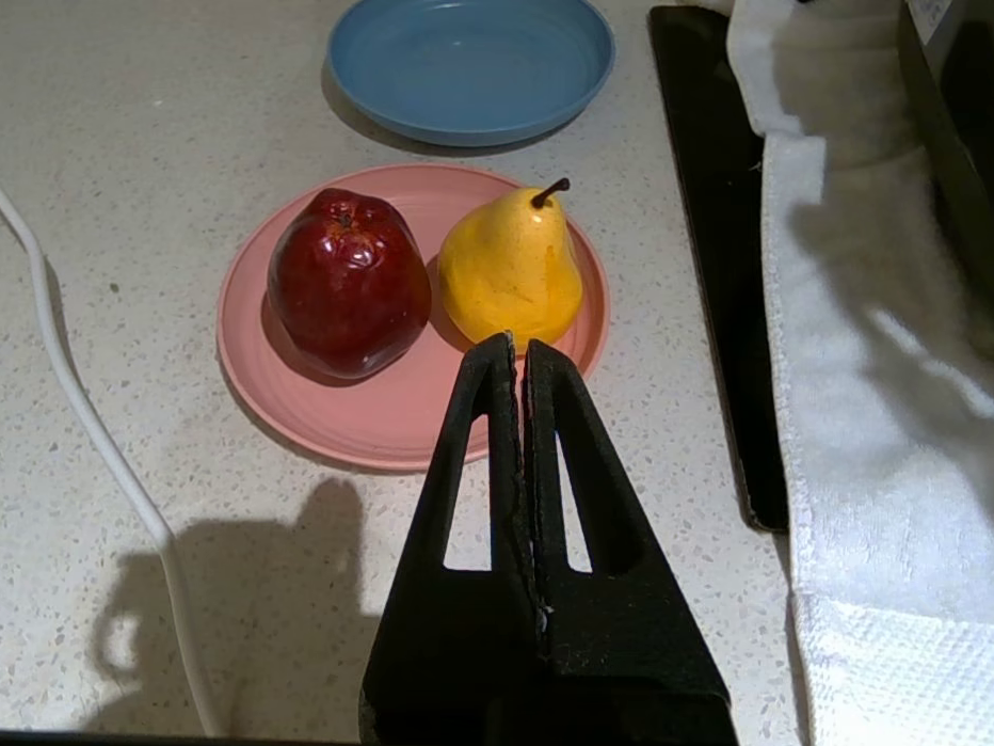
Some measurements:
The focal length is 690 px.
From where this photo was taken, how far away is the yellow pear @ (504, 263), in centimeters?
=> 27.9 centimeters
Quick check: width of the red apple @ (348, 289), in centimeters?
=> 6.1 centimeters
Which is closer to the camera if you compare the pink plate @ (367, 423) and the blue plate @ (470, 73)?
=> The pink plate
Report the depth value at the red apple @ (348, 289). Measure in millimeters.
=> 263 millimeters
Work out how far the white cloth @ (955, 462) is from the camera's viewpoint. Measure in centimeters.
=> 29.8 centimeters
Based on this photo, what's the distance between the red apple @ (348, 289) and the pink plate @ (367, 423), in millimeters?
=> 65 millimeters
